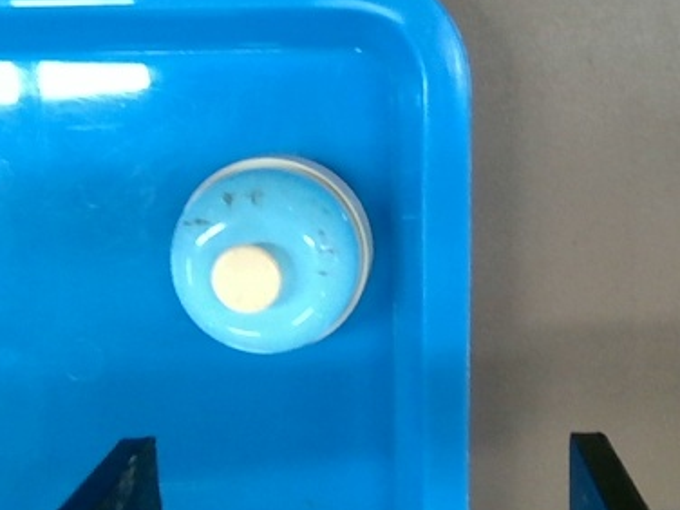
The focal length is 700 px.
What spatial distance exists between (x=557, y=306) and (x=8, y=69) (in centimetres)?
20.6

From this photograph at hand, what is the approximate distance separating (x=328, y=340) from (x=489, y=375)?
5.8cm

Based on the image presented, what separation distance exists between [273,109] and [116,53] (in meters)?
0.06

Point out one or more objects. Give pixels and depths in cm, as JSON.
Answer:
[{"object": "tray wall", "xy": [431, 299], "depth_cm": 21.2}, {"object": "bell", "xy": [272, 254], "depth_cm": 20.5}]

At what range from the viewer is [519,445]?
0.25 meters

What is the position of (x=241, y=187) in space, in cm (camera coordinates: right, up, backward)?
(-2.9, 2.0, -21.1)

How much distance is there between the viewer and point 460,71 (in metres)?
0.20

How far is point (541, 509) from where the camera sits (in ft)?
0.83

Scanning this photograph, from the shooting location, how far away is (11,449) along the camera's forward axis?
0.28 metres

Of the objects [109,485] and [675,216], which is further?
[675,216]

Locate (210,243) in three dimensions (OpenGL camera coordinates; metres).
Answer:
(-0.037, 0.004, -0.210)

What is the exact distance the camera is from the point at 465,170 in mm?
202

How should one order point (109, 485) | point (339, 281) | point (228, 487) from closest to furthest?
point (109, 485) < point (339, 281) < point (228, 487)

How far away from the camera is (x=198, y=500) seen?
0.27 metres

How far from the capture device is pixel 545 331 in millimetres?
240

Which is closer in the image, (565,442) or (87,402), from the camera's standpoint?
(565,442)

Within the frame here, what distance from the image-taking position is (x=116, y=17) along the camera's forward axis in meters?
0.21

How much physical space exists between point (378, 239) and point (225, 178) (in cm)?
5.5
